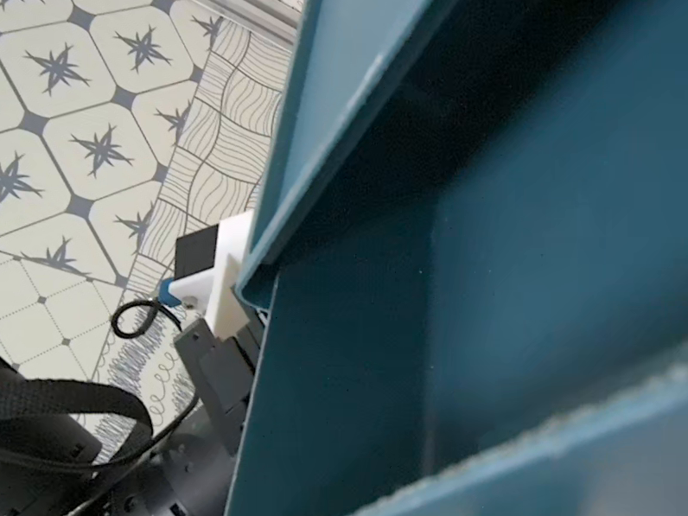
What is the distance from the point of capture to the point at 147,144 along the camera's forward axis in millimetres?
709

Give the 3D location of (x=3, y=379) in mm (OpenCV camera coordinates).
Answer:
(-119, 43, 258)

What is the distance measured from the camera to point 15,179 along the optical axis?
26.06 inches

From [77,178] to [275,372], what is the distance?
0.561m

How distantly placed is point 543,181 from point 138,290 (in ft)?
1.901

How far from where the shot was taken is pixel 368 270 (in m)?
0.192

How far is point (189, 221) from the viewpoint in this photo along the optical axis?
2.312ft

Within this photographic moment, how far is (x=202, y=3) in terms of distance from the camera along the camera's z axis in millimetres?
766

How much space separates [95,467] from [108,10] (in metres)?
0.580

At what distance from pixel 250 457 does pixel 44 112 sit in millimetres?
603

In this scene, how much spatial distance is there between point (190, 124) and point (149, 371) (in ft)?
0.838

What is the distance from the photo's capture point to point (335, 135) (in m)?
0.135

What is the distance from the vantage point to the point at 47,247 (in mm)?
656

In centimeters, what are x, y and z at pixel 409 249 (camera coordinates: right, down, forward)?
(2.3, -0.3, 19.8)

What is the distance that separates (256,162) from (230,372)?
0.524m

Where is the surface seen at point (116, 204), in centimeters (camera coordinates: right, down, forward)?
(-21.4, -4.7, 68.4)

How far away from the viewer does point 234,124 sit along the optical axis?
746 mm

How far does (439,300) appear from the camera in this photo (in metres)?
0.190
